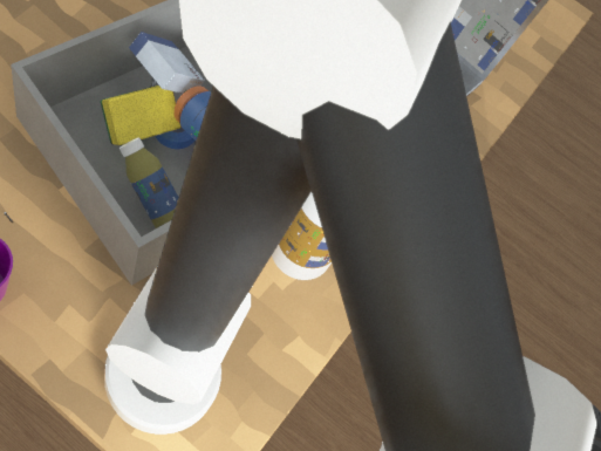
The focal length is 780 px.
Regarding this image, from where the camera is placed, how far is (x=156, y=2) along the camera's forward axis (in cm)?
122.0

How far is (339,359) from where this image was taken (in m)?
1.978

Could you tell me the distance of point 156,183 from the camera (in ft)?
3.273

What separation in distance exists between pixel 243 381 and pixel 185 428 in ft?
0.312

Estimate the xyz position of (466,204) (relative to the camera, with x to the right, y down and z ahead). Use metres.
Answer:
(0.075, -0.010, 0.356)

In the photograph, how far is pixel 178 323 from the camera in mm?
674

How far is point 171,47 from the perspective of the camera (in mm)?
1080

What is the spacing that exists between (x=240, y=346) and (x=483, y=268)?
0.673 metres

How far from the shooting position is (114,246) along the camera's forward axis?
982 mm

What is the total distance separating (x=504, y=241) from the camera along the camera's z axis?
7.439ft

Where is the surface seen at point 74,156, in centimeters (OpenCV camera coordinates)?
(-27.7, -8.4, 93.3)

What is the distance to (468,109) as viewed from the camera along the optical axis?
35.8 centimetres

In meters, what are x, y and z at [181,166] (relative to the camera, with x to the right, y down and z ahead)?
(-0.170, -0.083, 1.097)

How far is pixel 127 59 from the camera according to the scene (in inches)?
43.78
